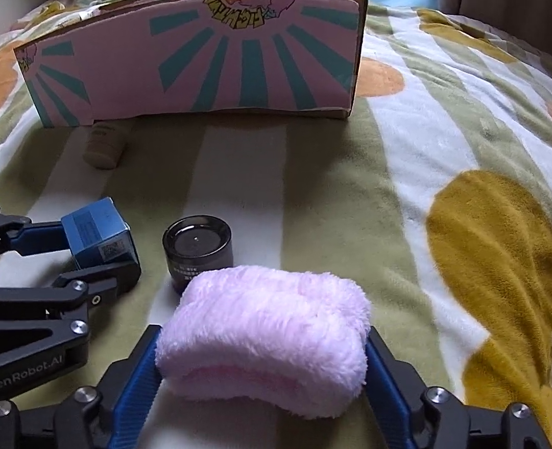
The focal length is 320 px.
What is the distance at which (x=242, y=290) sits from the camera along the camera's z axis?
0.326 ft

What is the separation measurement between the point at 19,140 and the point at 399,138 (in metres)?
0.371

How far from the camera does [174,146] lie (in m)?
0.233

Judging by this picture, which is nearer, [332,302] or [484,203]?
[332,302]

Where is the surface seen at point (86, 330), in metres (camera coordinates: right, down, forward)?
(-0.069, 0.038, 0.094)

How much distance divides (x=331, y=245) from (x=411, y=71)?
26.9cm

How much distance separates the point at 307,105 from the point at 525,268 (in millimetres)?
189

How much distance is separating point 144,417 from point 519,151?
30.5cm

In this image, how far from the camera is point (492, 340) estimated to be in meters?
0.116

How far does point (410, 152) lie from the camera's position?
207 millimetres

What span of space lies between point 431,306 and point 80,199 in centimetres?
24.2

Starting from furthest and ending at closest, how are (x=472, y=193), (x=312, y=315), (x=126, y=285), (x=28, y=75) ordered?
(x=28, y=75) > (x=472, y=193) > (x=126, y=285) > (x=312, y=315)

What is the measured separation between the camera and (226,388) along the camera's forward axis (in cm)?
9.3

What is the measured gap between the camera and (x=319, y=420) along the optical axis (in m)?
0.096

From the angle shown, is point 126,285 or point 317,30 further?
point 317,30

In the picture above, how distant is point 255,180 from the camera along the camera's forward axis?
0.209m

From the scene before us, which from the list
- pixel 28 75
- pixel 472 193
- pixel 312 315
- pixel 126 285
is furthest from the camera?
pixel 28 75

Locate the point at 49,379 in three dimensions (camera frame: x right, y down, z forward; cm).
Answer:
(-7.9, 5.3, 7.9)

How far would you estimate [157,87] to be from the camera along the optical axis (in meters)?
0.223

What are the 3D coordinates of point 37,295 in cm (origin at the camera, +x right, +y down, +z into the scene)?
(-9.4, 2.6, 9.5)

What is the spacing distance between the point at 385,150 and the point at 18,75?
1.769 ft

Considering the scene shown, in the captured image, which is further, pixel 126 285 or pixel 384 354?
pixel 126 285

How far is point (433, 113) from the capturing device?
0.777ft
